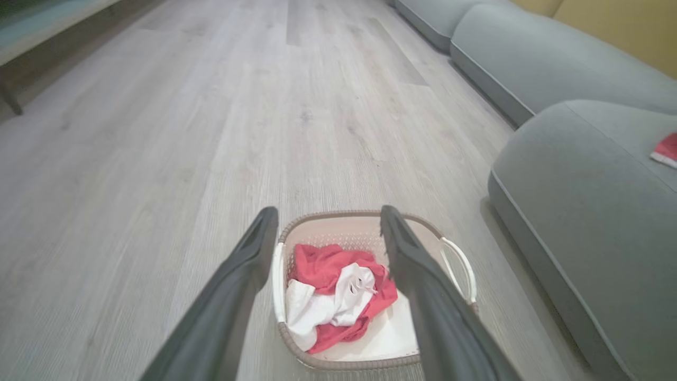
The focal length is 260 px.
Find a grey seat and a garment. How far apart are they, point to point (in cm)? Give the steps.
Grey seat: at (584, 194), depth ≈ 46.4 cm
Garment: at (320, 262), depth ≈ 47.3 cm
Offset across the image ≈ 51.0 cm
Depth offset = 47.3 − 46.4 = 0.9 cm
Straight-line distance = √(offset across the image² + depth offset²) = √(51.0² + 0.9²) = 51.0 cm
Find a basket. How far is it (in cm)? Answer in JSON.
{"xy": [386, 348], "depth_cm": 45.6}
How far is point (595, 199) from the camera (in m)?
0.445
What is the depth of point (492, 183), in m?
0.699
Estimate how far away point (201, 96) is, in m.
0.942
